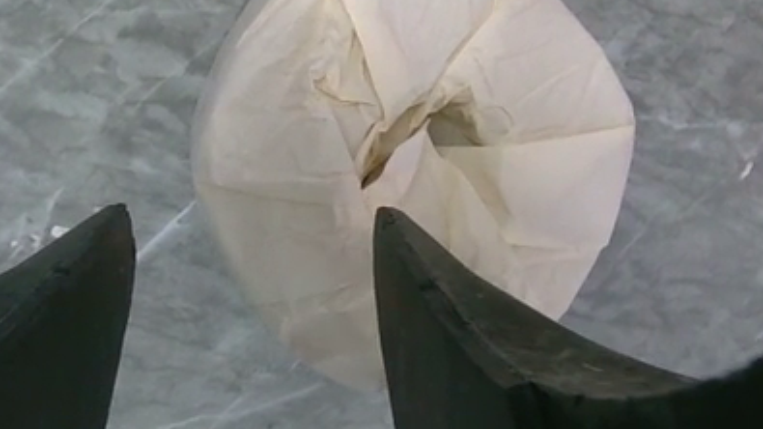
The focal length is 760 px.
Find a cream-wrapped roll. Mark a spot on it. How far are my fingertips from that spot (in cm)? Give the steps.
Where the fingertips would meet: pixel (250, 227), depth ≈ 14.9 cm
Cream-wrapped roll: pixel (410, 74), depth ≈ 17.9 cm
Ahead = object depth - fingertip depth = 17.9 - 14.9 = 3.0 cm
Right of the fingertips ≈ 3.7 cm
Down from the fingertips ≈ -3.2 cm
Total distance = √(ahead² + right² + down²) = √(3.0² + 3.7² + (-3.2)²) = 5.7 cm
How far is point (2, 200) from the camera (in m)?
0.276
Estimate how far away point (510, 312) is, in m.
0.093
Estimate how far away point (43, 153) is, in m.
0.276
